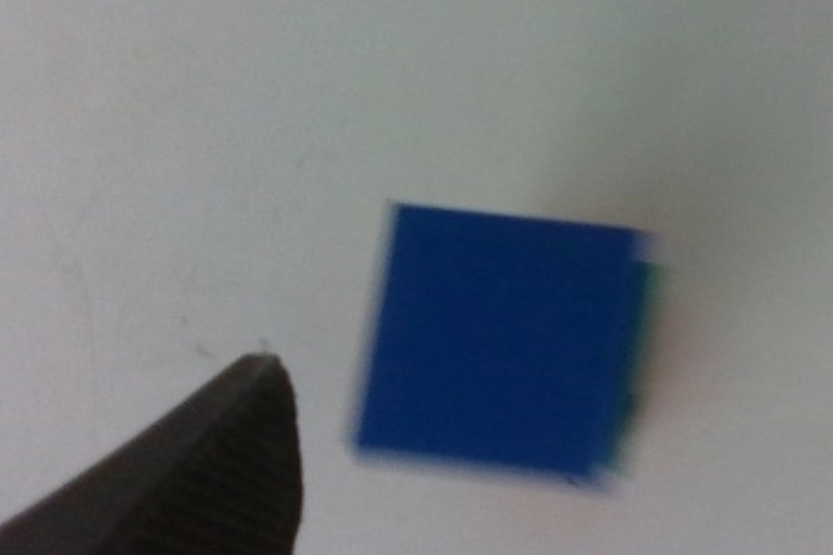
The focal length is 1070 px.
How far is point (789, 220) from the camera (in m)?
0.36
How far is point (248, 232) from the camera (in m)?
0.37
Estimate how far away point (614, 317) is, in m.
0.22
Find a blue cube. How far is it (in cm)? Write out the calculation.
Location: (503, 336)
Endpoints: (487, 468), (524, 218)
Span in the image = sqrt((524 - 487)^2 + (468 - 218)^2) = 253 px
Real span: about 5.1 cm
Distance = focal length * real span / span in the image = 1070 * 5.1 / 253 = 21.6 cm
